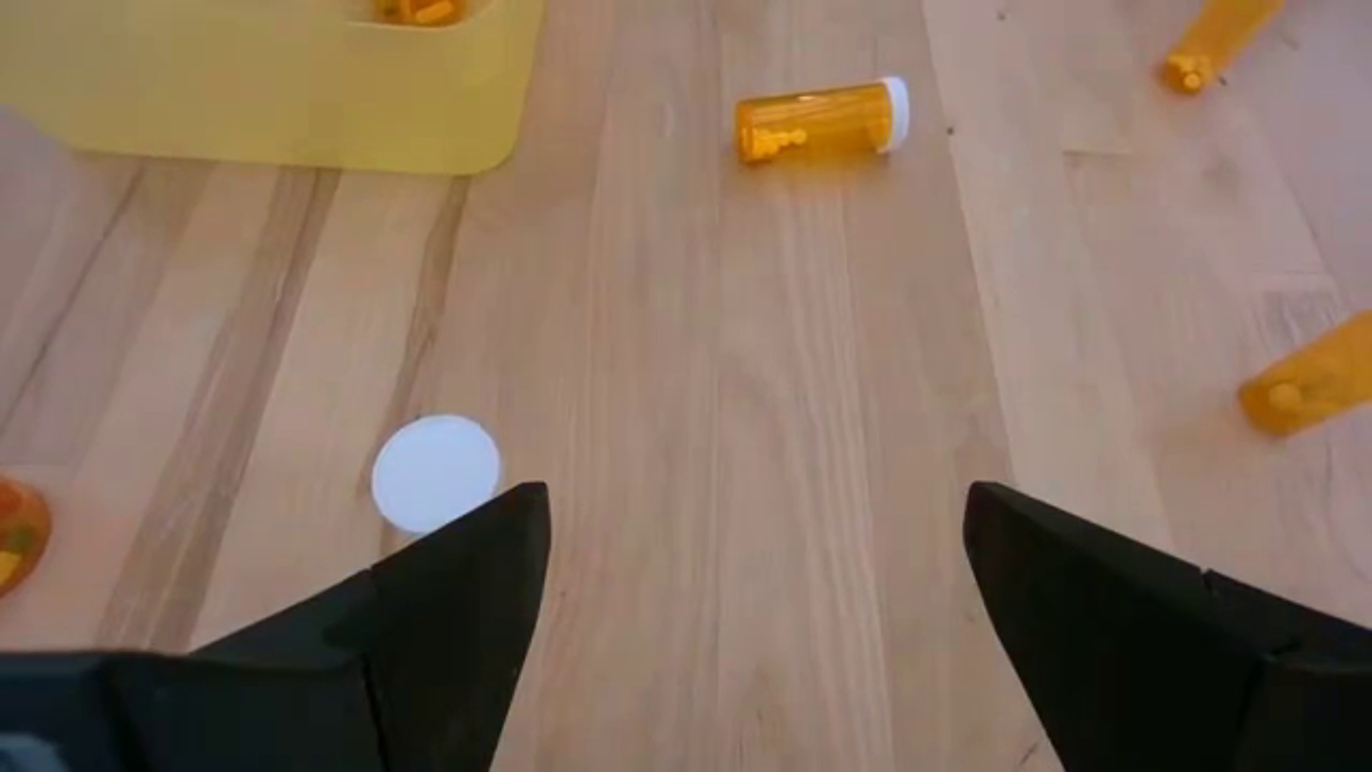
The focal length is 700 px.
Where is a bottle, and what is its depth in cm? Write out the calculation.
Pixel: (849, 119)
Opposite edges: (737, 126), (910, 112)
Size in pixels = √((910 - 737)² + (126 - 112)²) = 174 px
Actual size ≈ 6.4 cm
Distance from the camera = focal length × actual size / size in pixels = 700 × 6.4 / 174 = 25.7 cm
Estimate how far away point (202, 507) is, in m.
0.197
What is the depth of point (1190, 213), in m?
0.271
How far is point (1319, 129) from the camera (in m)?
0.297
